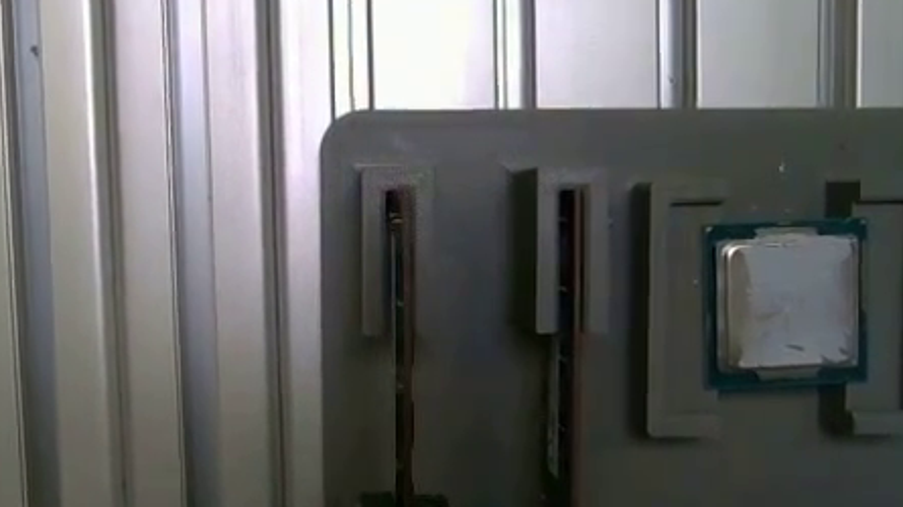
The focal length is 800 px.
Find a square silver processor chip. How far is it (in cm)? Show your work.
Pixel: (786, 282)
Opposite edges: (788, 230), (788, 374)
Apparent size = 374 - 230 = 144 px
Real size ≈ 3.2 cm
Depth = focal length · real size / apparent size = 800 · 3.2 / 144 = 17.8 cm
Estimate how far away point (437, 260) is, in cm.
18.6
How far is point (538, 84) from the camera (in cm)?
19.1
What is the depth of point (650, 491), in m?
0.192
